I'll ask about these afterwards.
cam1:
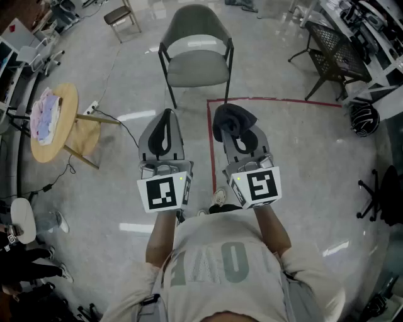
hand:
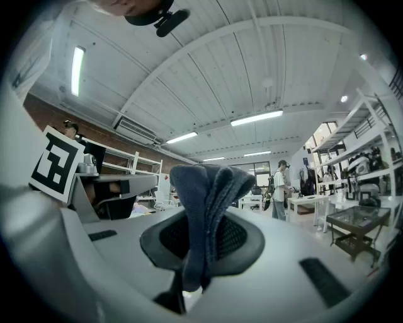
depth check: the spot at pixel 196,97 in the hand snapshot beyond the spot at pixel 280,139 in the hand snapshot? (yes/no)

no

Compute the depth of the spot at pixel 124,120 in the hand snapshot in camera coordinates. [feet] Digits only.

7.0

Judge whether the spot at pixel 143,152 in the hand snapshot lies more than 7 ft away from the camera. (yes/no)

yes

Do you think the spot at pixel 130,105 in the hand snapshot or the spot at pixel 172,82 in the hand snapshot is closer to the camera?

spot at pixel 172,82 in the hand snapshot

